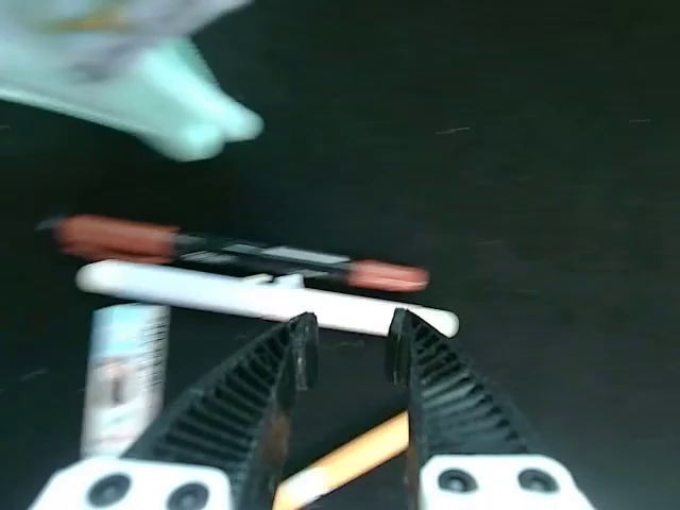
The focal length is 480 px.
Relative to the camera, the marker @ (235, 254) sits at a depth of 0.195 m.
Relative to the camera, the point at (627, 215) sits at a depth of 0.216 m.
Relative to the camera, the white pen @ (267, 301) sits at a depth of 0.192 m.
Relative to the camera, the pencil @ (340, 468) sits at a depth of 0.187 m.
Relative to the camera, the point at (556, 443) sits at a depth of 0.203 m.
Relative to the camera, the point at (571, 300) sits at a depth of 0.210 m.
